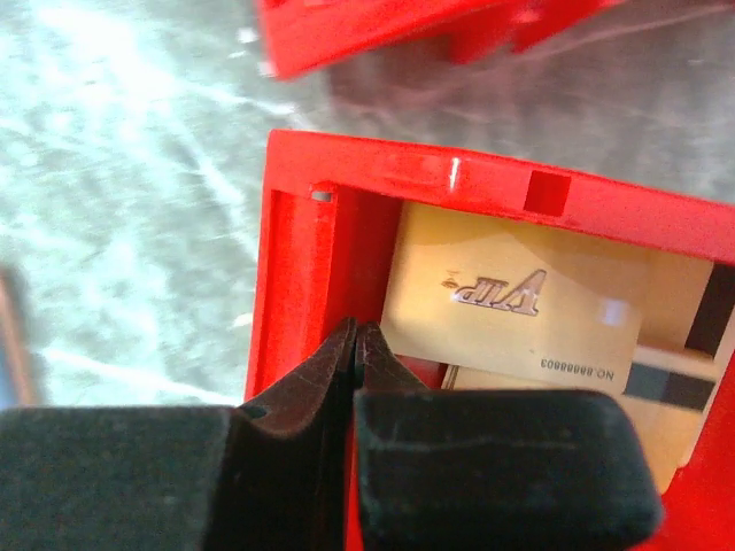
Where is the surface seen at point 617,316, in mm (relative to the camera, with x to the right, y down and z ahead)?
(75, 14, 139)

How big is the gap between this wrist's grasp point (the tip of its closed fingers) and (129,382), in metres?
0.094

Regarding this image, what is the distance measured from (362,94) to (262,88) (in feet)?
0.104

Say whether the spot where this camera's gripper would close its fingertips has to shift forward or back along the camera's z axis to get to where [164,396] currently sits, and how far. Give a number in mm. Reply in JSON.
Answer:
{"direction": "forward", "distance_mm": 19}

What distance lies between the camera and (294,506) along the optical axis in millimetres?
55

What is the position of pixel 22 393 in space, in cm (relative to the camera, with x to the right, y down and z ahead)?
(-13.1, 4.5, 16.5)

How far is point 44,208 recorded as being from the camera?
0.149m

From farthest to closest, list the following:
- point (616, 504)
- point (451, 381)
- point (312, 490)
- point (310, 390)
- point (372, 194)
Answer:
point (451, 381) → point (372, 194) → point (310, 390) → point (312, 490) → point (616, 504)

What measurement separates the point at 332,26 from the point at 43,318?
5.67 inches

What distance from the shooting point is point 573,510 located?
29 millimetres

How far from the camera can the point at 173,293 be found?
15.8 centimetres

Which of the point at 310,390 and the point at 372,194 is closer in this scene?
the point at 310,390

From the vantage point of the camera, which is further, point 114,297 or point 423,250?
point 114,297

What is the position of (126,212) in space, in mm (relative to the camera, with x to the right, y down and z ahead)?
(-84, -20, 150)

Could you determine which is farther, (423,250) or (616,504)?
(423,250)

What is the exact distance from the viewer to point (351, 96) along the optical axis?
0.472ft

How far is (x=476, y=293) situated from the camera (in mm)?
139

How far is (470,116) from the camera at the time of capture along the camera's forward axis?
0.148 m

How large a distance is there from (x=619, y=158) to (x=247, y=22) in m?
0.129

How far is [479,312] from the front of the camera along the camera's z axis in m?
0.140

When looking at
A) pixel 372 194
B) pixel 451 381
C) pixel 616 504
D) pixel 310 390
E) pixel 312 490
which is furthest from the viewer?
pixel 451 381

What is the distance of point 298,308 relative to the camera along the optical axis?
125 millimetres

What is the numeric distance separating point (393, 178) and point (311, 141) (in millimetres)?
28

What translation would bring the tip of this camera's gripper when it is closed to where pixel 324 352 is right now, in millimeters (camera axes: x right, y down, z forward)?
(-9, 3, -39)

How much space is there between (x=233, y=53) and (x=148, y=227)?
6.4 centimetres

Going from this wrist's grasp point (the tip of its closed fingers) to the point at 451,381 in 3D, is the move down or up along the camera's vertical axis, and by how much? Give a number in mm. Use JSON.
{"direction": "down", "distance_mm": 19}

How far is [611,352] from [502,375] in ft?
0.114
